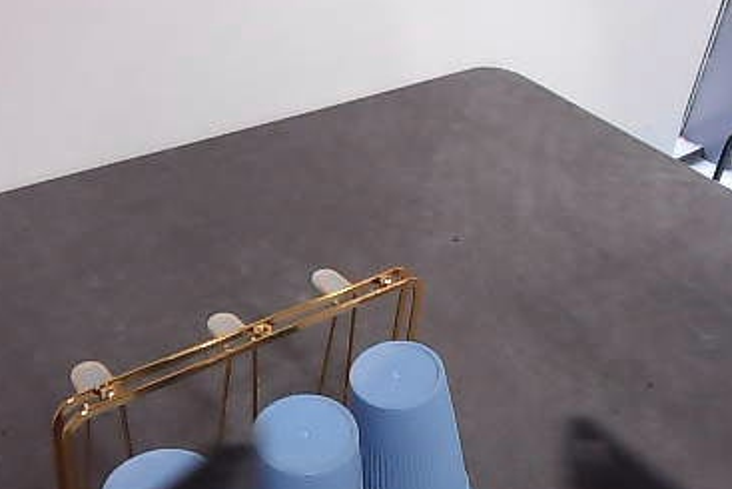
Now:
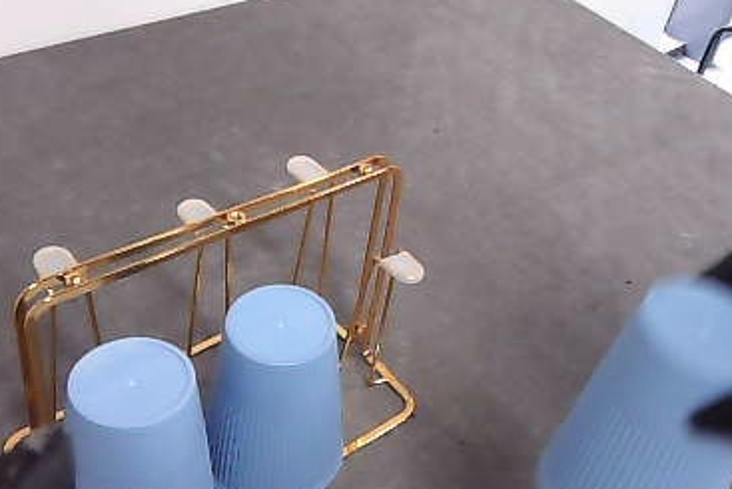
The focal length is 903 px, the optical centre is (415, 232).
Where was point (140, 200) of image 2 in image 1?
[172, 314]
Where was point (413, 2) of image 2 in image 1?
[432, 118]
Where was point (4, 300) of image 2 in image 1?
[40, 415]
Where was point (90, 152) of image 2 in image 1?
[124, 269]
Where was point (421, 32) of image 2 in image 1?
[440, 146]
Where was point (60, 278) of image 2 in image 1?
[96, 392]
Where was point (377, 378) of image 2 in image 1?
hidden
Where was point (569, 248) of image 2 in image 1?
[589, 352]
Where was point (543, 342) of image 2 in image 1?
[566, 447]
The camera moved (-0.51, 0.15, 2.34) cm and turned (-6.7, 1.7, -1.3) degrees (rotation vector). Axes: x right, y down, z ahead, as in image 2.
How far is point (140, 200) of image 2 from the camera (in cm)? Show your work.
Match in image 1: (172, 314)
Lens distortion: small
Corrected for the turn = (172, 314) rotated by (6.7, -1.7, 1.3) degrees = (143, 203)
Shift in x = 143 - 140 = 3 px, too small to triangulate
Depth ≈ 74.0 cm
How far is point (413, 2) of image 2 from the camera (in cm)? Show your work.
Match in image 1: (432, 118)
Lens distortion: small
Corrected for the turn = (432, 118) rotated by (6.7, -1.7, 1.3) degrees = (409, 9)
Shift in y = 9 - 2 = 7 px, too small to triangulate
Depth ≈ 109.4 cm
